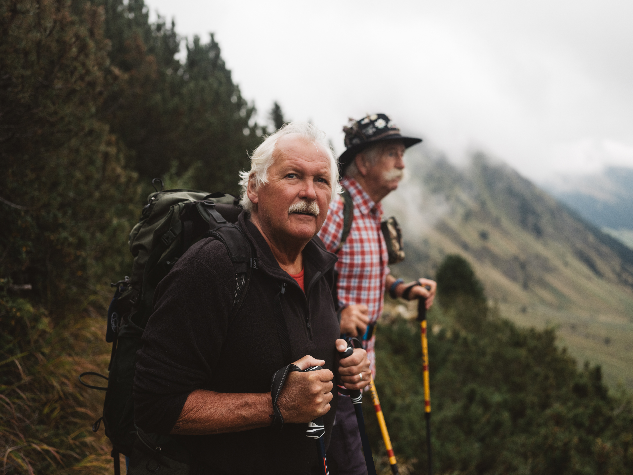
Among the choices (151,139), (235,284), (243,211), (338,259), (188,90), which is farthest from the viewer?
(188,90)

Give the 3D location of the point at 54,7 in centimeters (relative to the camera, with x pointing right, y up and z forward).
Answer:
(-237, 207, 327)

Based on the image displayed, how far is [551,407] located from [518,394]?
0.72m

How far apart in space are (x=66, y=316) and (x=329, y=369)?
10.7 ft

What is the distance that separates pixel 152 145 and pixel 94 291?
17.7ft

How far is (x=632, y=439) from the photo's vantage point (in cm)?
406

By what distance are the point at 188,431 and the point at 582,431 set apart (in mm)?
5165

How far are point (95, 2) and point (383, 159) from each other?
8978mm

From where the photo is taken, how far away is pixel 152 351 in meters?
1.21

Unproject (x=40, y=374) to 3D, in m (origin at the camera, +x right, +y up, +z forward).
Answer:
(-2.14, -1.06, 2.81)

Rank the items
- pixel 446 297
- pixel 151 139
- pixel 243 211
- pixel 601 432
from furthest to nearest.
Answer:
pixel 446 297 > pixel 151 139 > pixel 601 432 > pixel 243 211

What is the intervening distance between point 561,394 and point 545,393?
245 millimetres

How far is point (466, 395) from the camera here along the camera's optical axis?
18.9ft

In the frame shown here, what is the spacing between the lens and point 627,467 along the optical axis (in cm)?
374

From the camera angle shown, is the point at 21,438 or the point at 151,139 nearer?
the point at 21,438

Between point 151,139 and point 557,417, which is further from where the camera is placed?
point 151,139

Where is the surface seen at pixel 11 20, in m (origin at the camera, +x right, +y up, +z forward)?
(-2.31, 1.64, 2.74)

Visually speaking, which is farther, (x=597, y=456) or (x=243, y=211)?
(x=597, y=456)

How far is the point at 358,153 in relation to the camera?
9.43ft

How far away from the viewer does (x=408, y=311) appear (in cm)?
1377

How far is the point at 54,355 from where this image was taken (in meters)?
3.09

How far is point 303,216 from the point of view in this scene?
5.09ft

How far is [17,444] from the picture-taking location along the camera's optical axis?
7.61 ft
